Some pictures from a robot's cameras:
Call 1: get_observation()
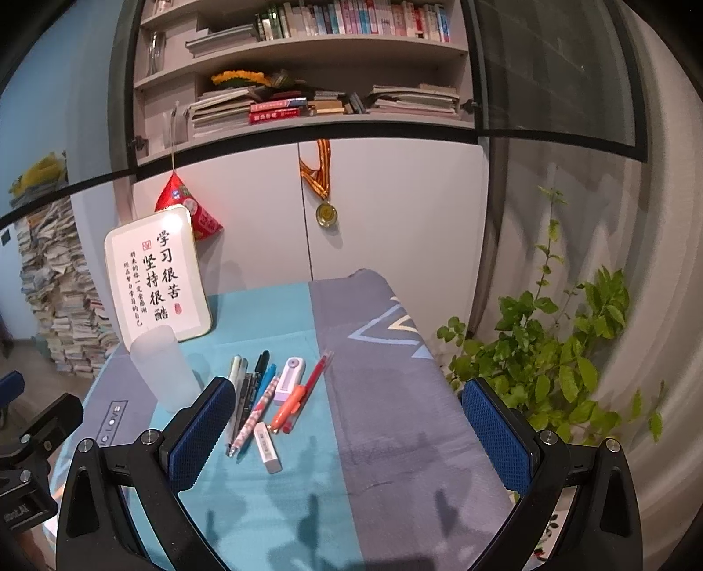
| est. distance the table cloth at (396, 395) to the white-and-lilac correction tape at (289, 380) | 136 mm |
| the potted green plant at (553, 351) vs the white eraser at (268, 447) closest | the white eraser |
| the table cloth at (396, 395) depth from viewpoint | 316 mm |
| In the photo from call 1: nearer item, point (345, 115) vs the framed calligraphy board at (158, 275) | the framed calligraphy board at (158, 275) |
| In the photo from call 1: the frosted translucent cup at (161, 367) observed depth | 257 mm |
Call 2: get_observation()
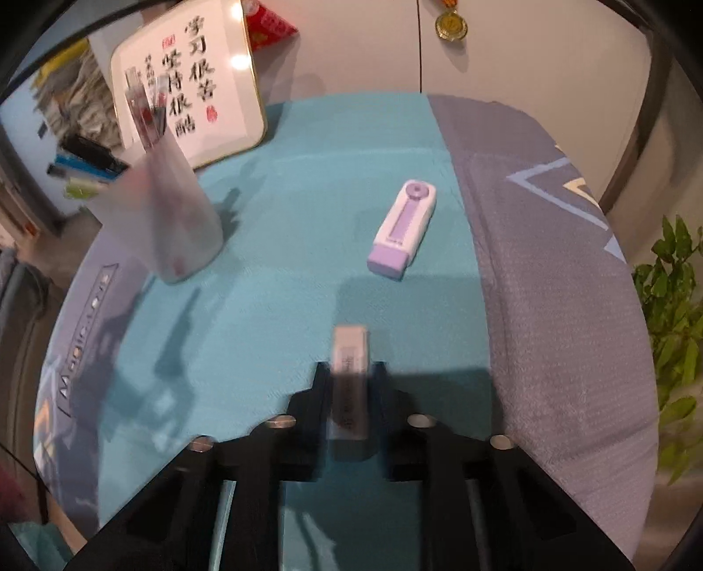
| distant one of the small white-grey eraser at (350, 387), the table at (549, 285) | the table |
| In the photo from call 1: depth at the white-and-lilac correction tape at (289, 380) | 329 mm |
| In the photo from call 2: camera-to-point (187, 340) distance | 149 mm |
